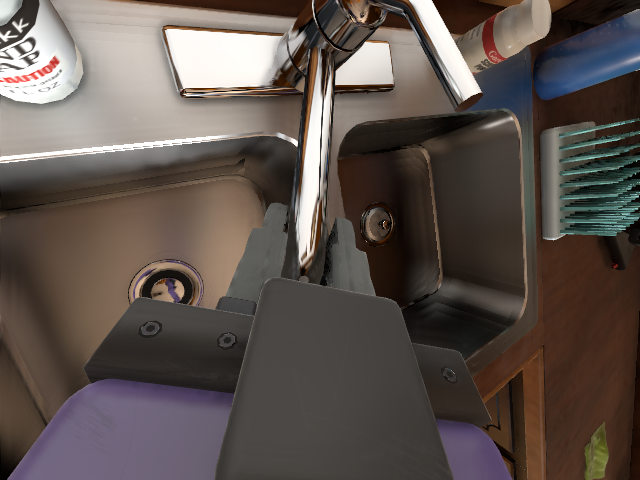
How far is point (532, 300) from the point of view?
1.645 ft

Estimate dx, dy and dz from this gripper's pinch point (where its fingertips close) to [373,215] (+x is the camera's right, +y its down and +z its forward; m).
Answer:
(0.113, -0.042, 0.354)

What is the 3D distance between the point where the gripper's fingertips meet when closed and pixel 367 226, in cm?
36.6

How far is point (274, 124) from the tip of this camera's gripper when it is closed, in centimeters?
13.4

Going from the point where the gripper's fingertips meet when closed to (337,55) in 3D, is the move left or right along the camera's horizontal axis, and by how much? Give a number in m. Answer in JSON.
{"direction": "right", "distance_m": 0.020}

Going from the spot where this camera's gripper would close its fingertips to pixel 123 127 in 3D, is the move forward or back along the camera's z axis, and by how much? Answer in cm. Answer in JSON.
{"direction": "forward", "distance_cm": 3.2}

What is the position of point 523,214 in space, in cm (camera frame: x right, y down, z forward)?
(35.9, -4.5, 46.0)

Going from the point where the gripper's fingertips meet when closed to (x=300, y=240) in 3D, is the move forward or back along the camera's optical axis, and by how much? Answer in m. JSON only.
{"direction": "back", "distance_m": 0.025}

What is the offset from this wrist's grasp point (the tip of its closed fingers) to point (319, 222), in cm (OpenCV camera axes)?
(0.8, -0.4, -1.9)

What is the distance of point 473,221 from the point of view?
0.535 metres

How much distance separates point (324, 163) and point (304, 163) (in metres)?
0.012

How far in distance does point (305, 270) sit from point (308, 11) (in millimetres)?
174

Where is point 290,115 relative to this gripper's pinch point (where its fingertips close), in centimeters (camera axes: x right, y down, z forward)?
(-2.0, -11.2, 8.8)

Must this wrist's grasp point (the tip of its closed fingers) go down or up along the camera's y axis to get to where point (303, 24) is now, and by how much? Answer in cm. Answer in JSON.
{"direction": "up", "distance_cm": 14.5}

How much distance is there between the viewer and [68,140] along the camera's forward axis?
177 millimetres

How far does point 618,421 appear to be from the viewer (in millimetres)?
857

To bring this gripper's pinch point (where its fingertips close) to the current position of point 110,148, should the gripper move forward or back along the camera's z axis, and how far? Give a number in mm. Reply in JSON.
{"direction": "forward", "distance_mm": 31}

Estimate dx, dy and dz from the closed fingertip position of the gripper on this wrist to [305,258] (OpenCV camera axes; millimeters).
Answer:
(1, 15, -28)

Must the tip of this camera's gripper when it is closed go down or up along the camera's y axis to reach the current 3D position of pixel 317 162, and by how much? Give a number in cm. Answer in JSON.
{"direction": "up", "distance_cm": 3.9}
